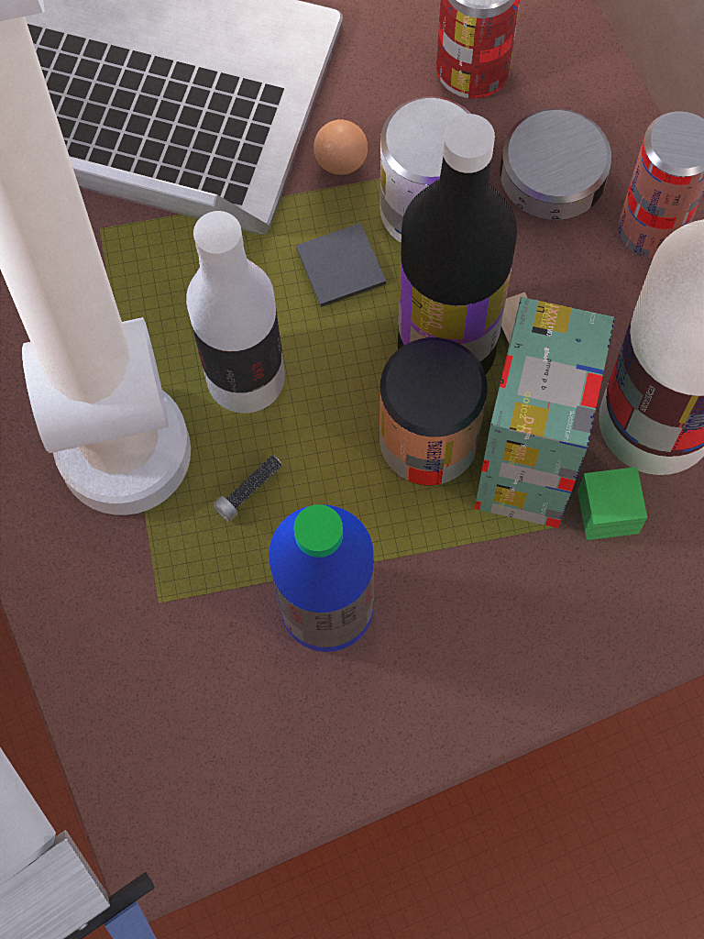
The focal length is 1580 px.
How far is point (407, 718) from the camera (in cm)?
111.6
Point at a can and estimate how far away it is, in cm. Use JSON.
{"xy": [431, 410], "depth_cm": 107.6}
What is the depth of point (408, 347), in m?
1.092
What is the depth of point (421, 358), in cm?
108.9
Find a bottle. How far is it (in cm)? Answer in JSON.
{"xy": [234, 318], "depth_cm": 105.2}
